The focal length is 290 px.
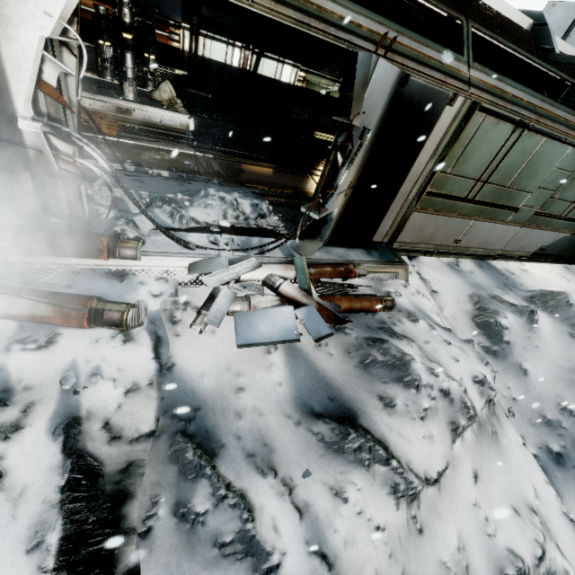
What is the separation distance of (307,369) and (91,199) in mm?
4043

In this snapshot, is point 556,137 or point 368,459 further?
point 556,137

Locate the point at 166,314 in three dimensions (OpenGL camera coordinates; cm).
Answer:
(-148, -34, -353)

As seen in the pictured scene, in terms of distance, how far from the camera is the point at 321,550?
2246 mm

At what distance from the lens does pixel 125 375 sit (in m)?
2.80

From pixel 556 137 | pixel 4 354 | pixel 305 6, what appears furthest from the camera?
pixel 556 137

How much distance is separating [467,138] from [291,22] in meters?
3.34

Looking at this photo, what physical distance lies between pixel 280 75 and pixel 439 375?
37.7 feet

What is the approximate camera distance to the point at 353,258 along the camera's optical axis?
5266 millimetres

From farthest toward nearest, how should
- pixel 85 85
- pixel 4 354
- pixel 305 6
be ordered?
1. pixel 85 85
2. pixel 305 6
3. pixel 4 354

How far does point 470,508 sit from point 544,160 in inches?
250

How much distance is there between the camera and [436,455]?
3129 millimetres

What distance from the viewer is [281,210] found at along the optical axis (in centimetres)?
579

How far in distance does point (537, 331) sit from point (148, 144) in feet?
32.0

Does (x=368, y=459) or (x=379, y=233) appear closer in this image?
(x=368, y=459)

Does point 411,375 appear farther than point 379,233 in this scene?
No

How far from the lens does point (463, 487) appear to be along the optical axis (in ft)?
10.5

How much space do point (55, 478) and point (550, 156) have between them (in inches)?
338

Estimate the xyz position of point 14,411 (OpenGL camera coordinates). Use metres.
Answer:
(-2.07, -0.94, -2.18)

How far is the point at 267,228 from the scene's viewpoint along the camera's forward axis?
518 centimetres

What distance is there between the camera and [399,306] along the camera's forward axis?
479 centimetres

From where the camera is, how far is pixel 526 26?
22.5ft

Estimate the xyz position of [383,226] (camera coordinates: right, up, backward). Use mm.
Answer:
(1933, 1225, -5809)
